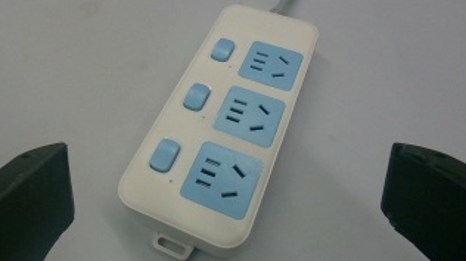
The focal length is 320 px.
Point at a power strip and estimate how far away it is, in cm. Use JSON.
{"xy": [193, 182], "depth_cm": 16.2}
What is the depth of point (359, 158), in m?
0.20
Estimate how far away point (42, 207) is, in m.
0.08
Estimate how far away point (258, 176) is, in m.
0.16
